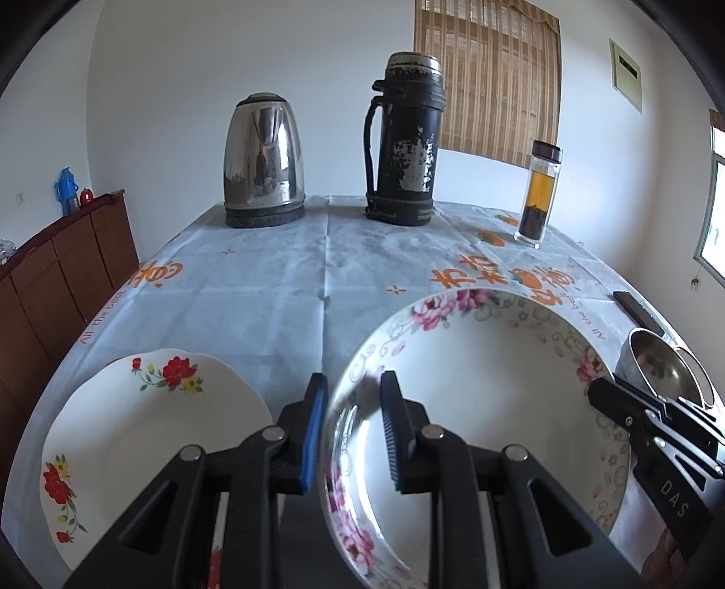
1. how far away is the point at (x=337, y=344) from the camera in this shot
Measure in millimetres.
Close to 225 mm.
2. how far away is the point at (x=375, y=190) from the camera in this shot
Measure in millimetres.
Close to 492 mm.
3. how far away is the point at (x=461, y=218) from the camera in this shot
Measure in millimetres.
Close to 562 mm.
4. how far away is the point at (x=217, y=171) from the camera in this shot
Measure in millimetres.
Close to 1499 mm.
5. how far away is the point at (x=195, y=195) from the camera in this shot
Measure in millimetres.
Close to 1580 mm.
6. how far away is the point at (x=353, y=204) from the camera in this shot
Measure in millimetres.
Close to 585 mm.
